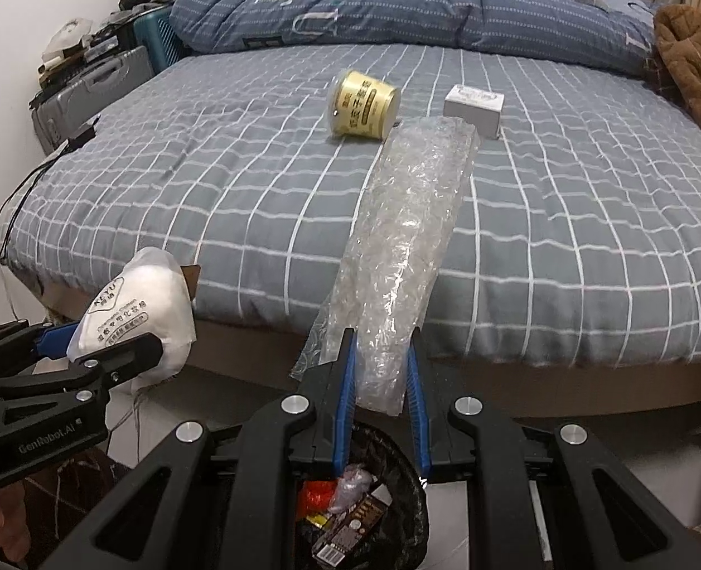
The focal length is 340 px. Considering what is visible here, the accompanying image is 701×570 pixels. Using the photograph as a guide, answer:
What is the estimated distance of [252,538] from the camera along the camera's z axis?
0.043 metres

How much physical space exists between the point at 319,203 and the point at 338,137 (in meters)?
0.145

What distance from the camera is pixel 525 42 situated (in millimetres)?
650

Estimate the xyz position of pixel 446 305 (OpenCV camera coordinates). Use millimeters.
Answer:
(70, 16, 245)

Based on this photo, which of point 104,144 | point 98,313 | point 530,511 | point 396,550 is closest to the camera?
point 530,511

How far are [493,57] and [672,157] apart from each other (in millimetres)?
567

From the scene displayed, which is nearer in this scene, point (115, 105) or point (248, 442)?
point (248, 442)

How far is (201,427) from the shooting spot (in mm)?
69

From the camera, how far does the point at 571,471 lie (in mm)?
50

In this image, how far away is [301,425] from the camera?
0.075 m

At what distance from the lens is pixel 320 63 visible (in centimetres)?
68.3

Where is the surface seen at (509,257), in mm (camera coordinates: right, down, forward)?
(123, -20, 245)

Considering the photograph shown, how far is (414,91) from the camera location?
1.597 ft

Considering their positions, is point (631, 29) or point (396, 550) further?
point (631, 29)

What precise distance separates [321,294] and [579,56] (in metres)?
0.978

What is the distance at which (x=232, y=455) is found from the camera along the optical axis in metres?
0.068

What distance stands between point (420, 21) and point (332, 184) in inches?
28.62

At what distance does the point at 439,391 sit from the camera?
0.276 feet

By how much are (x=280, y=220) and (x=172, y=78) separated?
90.3 centimetres

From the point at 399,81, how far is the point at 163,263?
0.527 m

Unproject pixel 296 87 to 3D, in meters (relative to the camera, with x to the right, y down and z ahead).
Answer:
(-0.105, -0.355, 0.549)

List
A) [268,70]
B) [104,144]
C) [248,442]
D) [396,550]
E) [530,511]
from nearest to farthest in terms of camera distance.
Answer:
[530,511] → [248,442] → [396,550] → [104,144] → [268,70]

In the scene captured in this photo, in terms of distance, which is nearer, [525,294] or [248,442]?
[248,442]
